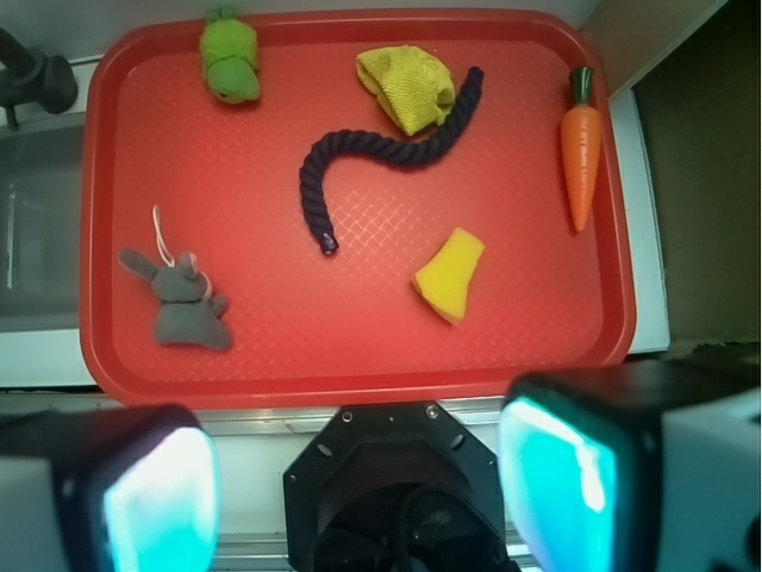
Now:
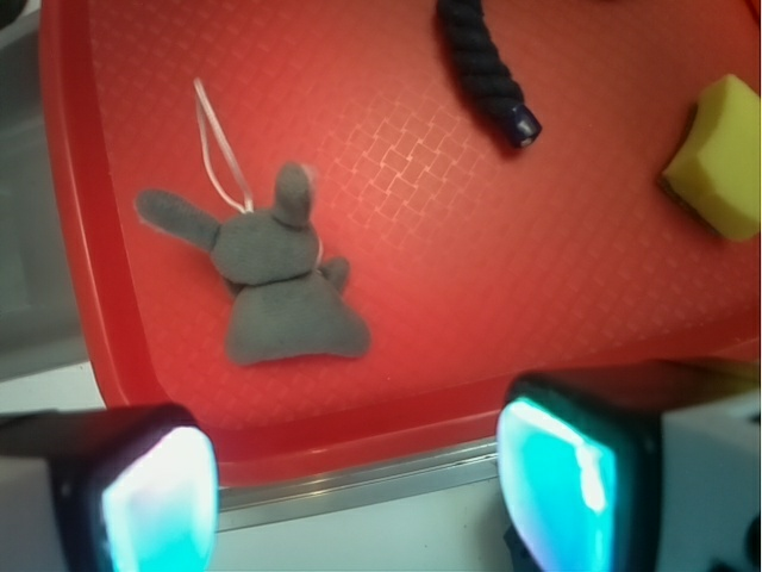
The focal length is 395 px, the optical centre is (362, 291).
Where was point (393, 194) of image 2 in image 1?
[259, 267]
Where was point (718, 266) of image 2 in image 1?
[444, 338]
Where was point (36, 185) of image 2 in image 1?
[68, 222]
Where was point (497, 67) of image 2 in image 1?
[319, 211]
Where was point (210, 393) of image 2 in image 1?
[140, 358]
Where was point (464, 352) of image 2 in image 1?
[283, 360]
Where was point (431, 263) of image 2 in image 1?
[273, 308]
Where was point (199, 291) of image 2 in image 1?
[146, 300]
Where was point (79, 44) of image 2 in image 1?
[107, 151]
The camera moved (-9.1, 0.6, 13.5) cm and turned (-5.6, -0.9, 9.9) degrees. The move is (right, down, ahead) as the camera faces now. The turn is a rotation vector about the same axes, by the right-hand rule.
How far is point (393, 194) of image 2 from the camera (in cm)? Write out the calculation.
Match in image 1: (259, 267)
Lens distortion: small
Without the rotation = (259, 267) rotated by (5.6, 0.9, -9.9) degrees = (259, 246)
Disparity in x = 259 - 393 = -134 px
Pixels from centre = 259 - 362 = -103 px
Depth = (focal length * move right - pixels from centre * move ahead) / disparity = (395 * (-9.1) - (-103) * 13.5) / (-134) = (-3594.5 - (-1390.5)) / (-134) = -2204 / (-134) = 16.4 cm
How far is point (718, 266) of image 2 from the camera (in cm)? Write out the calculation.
Match in image 1: (444, 338)
Lens distortion: too large to triangulate
Estimated depth ~ 16.4 cm
